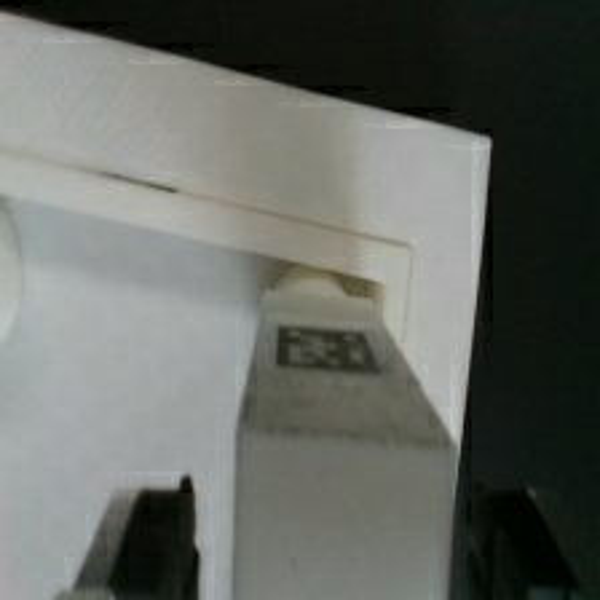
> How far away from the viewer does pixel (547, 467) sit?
Pixel (547, 467) sits about 16.5cm away.
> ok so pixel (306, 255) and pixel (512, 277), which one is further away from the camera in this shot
Pixel (512, 277) is further away.
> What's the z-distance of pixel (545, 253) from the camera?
It's 15.7cm away.
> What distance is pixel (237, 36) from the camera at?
About 14.3cm from the camera.
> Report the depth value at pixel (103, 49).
About 11.6cm from the camera.
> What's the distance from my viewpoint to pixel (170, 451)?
It's roughly 15.4cm from the lens.
